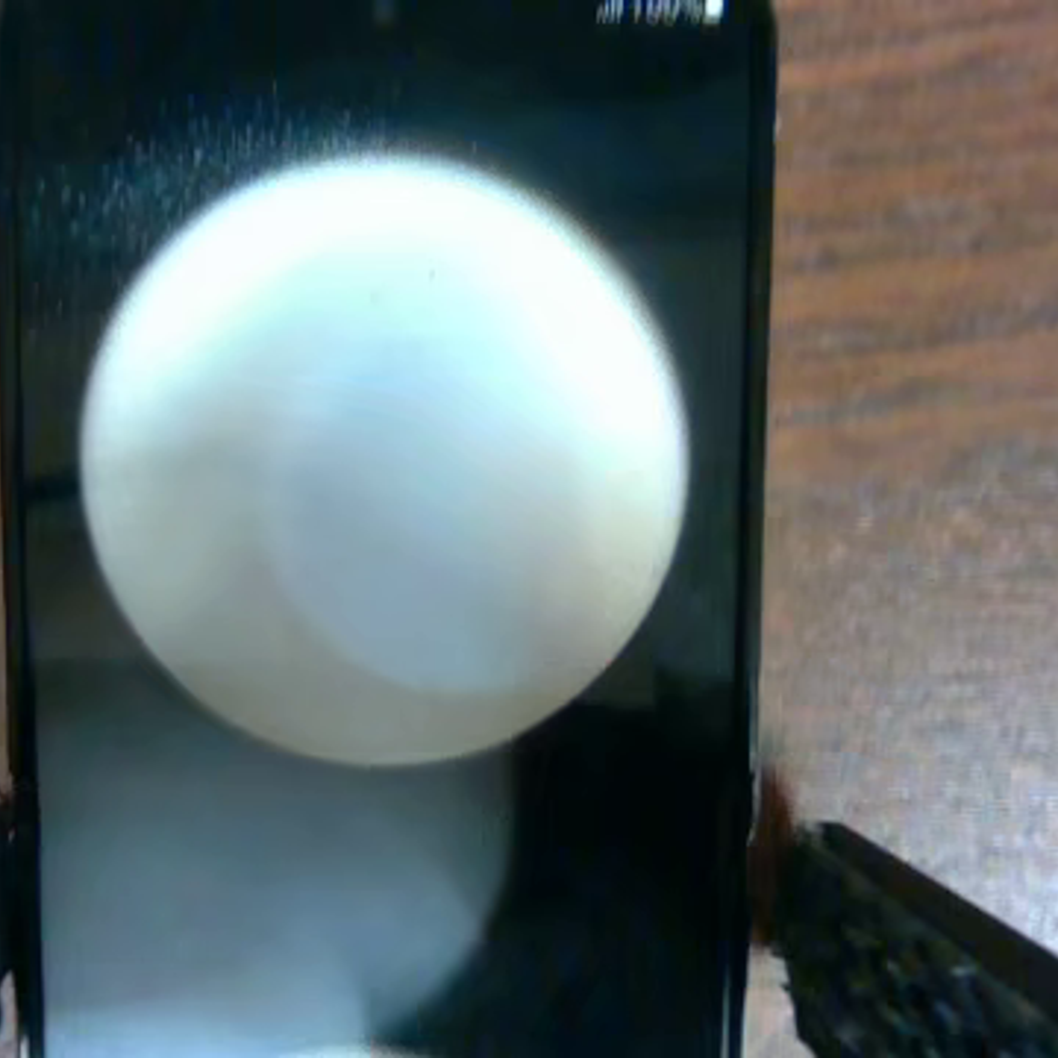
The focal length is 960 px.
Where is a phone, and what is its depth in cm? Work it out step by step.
Pixel: (310, 891)
Opposite edges: (4, 529), (759, 529)
Size in the image = 759 - 4 = 755 px
Actual size ≈ 7.7 cm
Depth = focal length × actual size / size in the image = 960 × 7.7 / 755 = 9.8 cm
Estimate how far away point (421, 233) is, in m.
0.092
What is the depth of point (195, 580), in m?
0.094
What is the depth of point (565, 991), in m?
0.098
